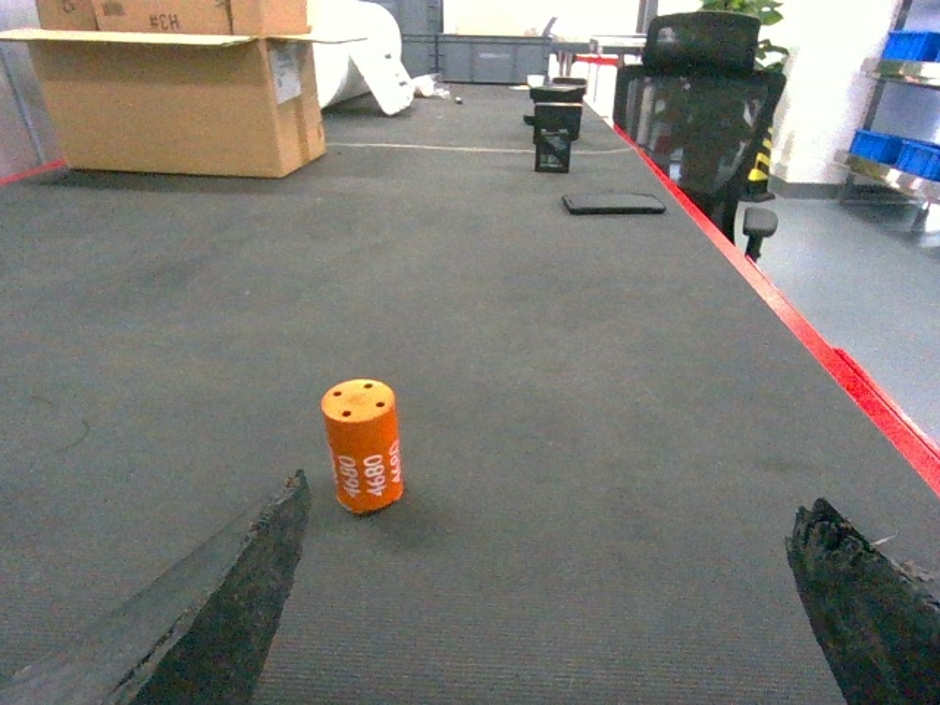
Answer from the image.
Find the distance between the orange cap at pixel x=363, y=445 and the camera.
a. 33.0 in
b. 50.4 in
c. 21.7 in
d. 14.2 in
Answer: d.
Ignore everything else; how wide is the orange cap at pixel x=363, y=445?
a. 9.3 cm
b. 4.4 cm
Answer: b.
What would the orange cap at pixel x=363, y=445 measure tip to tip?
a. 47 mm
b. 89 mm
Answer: b.
